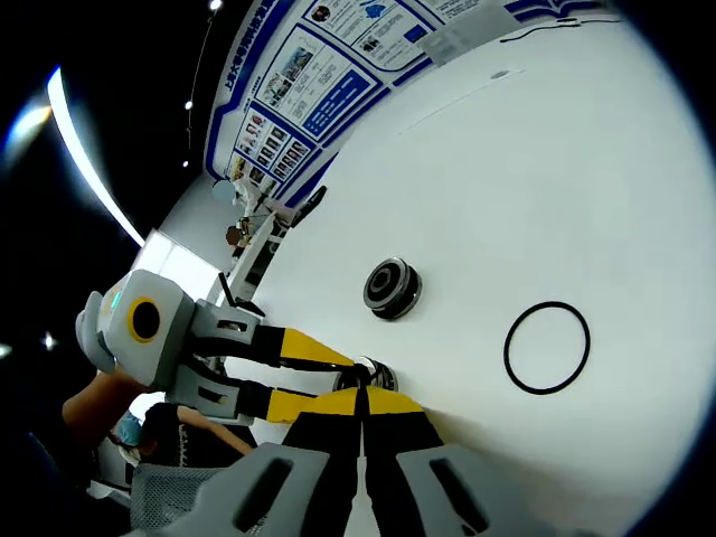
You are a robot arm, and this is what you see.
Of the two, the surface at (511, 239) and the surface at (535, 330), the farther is the surface at (511, 239).
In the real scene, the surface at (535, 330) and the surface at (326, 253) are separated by 30 centimetres, point to point.
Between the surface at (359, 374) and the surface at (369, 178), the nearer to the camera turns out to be the surface at (359, 374).
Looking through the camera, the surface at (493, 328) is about 11 centimetres away.
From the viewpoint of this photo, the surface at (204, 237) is 350 centimetres away.
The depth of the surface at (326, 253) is 34 centimetres.
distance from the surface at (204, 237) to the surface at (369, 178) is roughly 424 centimetres
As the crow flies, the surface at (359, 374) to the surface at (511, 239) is 12 centimetres.
